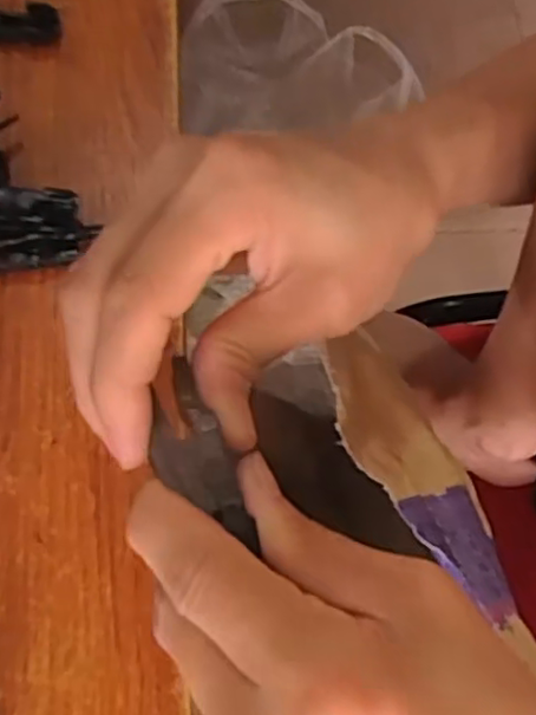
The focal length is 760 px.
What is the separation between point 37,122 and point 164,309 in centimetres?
15.5

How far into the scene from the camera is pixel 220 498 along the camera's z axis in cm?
18.9

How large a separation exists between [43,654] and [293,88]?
721 mm

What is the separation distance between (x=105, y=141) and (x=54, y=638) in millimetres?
183

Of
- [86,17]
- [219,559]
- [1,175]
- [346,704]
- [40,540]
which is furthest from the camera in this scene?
[86,17]

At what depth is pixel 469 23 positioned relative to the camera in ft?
3.64

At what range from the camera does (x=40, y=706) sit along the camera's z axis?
0.23 m

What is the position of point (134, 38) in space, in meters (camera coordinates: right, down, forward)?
(-0.057, -0.135, 0.310)

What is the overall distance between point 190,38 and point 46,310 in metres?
0.57

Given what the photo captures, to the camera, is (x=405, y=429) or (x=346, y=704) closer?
(x=346, y=704)

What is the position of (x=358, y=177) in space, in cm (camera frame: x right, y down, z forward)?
(2.3, -4.7, 19.6)

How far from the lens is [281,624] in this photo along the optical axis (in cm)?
14.6

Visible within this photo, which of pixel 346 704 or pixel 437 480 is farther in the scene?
pixel 437 480

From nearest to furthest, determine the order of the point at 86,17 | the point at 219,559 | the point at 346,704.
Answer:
the point at 346,704, the point at 219,559, the point at 86,17

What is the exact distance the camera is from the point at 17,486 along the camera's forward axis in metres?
0.25

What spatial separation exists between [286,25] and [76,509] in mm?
674

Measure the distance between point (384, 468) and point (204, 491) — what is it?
12.1 cm

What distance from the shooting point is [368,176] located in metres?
0.20

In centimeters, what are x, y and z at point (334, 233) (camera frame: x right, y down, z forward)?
(1.7, -3.2, 19.2)

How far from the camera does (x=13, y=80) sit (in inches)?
11.62

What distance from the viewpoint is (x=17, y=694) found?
230 millimetres

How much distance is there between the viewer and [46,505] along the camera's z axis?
0.814 ft
